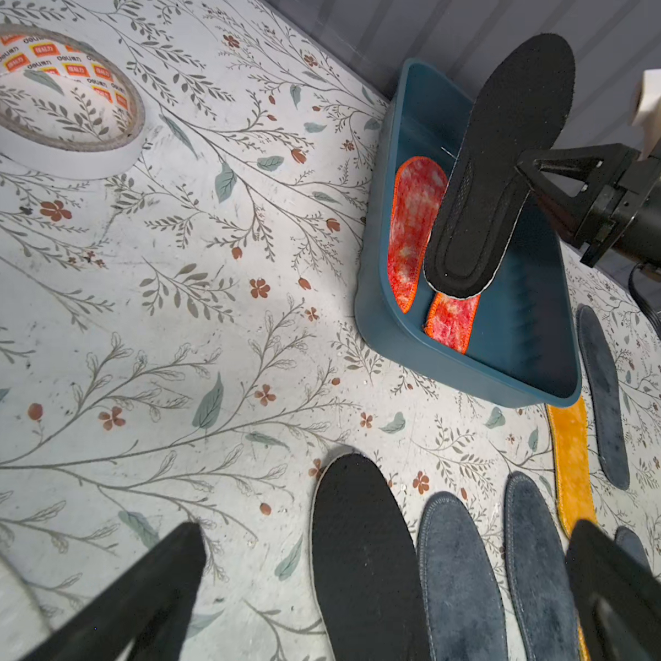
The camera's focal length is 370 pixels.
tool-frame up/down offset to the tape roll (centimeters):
up 10.4
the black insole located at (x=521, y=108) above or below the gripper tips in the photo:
above
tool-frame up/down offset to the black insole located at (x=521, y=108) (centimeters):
up 10.3
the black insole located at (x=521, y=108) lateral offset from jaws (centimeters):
right 11.8
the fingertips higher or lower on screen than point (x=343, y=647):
higher
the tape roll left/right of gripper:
left
